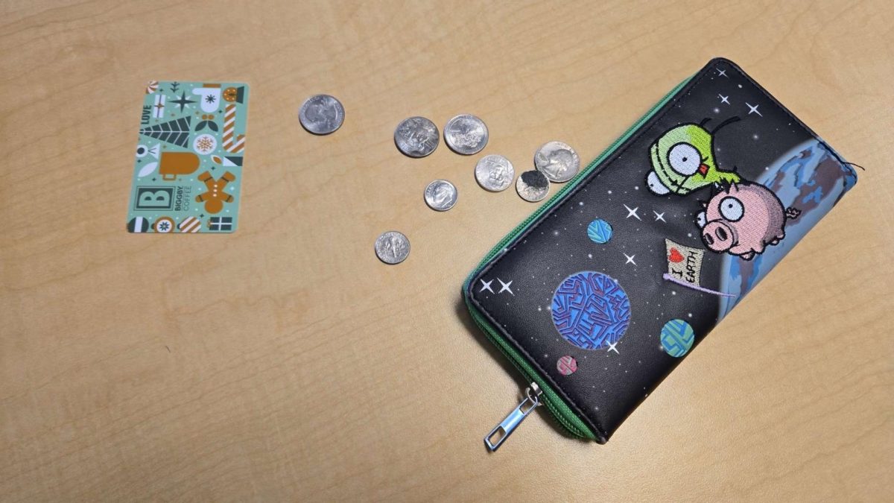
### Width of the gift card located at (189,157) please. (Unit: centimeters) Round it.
My estimate is 6cm.

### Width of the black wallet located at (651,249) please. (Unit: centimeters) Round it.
My estimate is 10cm.

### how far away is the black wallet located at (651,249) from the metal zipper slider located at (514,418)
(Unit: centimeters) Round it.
Best guess: 11cm.

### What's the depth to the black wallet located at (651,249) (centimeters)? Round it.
38cm, roughly.

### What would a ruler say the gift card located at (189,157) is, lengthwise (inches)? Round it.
Approximately 3in.

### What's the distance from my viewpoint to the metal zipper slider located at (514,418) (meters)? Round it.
It's about 0.39m away.

